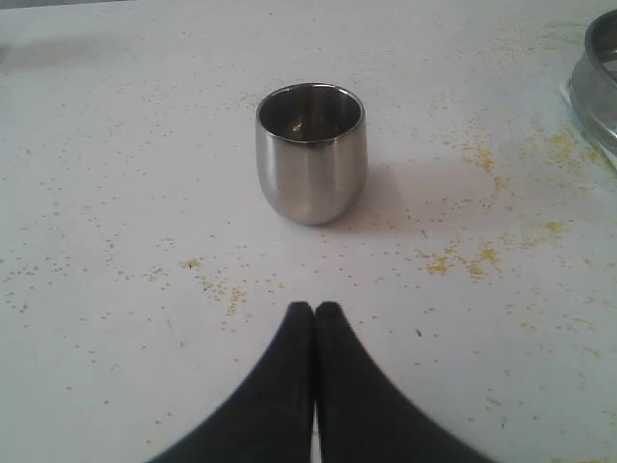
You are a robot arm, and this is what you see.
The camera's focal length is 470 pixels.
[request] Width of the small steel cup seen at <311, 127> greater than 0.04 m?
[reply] yes
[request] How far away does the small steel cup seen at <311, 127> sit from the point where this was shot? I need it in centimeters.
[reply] Maybe 32.6 cm.
